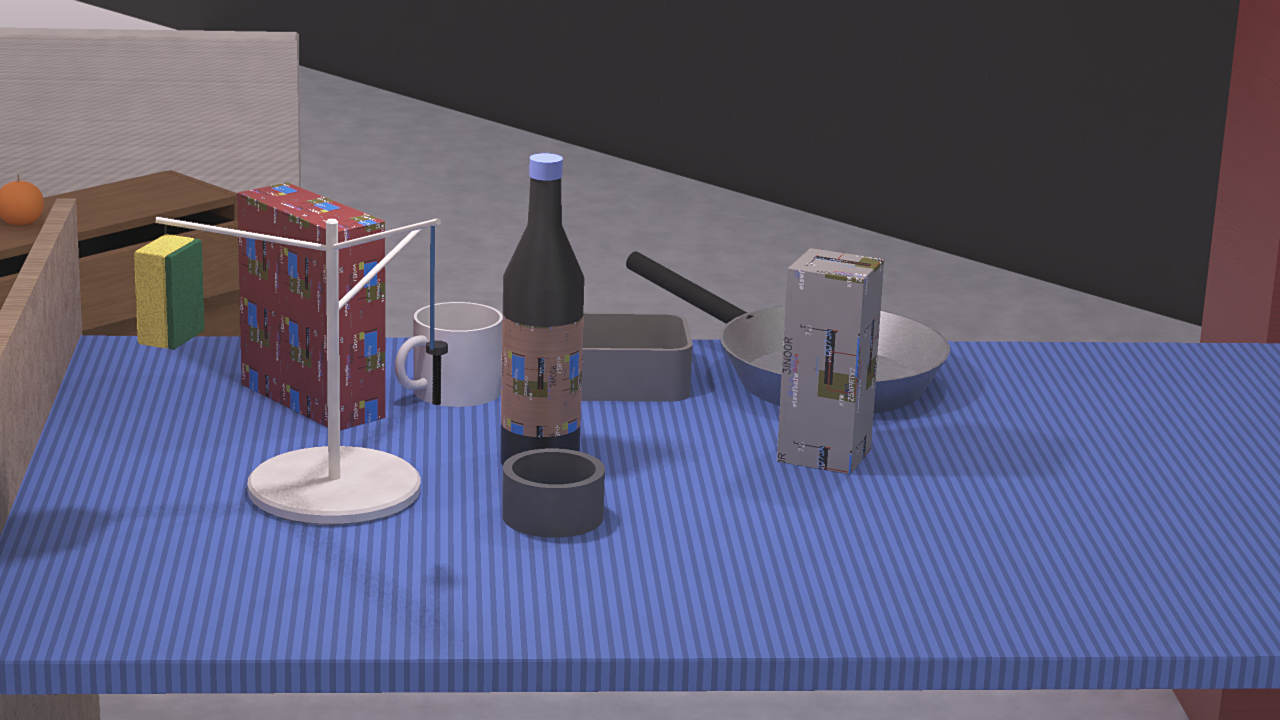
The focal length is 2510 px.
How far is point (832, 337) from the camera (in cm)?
236.3
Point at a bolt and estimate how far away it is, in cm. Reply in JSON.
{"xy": [437, 352], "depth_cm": 215.0}
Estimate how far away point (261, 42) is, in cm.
434.9
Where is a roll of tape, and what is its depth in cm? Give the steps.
Position in the image: (553, 492)
Edge pixels: (503, 493), (603, 493)
Span in the image = 603 - 503 = 100 px
True span ≈ 9.0 cm
Distance = focal length * true span / span in the image = 2510 * 9.0 / 100 = 225.9 cm
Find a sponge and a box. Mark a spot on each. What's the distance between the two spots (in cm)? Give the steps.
Sponge: at (169, 291), depth ≈ 216.6 cm
Box: at (829, 360), depth ≈ 237.2 cm
Difference in the image plane ≈ 58.8 cm
Depth difference = 237.2 - 216.6 = 20.6 cm
Straight-line distance = sqrt(difference in the image plane^2 + depth difference^2) = sqrt(58.8^2 + 20.6^2) = 62.3 cm
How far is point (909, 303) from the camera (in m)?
4.92
